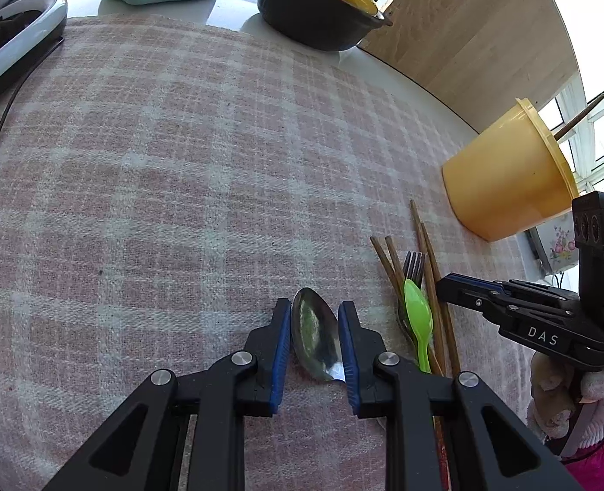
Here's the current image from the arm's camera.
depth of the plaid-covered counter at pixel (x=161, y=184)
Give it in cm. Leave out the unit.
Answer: 11.8
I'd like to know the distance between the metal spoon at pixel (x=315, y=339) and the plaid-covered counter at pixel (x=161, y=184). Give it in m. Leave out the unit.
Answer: 0.108
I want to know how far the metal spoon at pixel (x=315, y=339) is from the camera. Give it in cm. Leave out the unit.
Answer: 12.0
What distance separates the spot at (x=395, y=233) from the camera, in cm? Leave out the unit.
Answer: 19.1
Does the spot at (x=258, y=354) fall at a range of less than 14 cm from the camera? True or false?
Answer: true
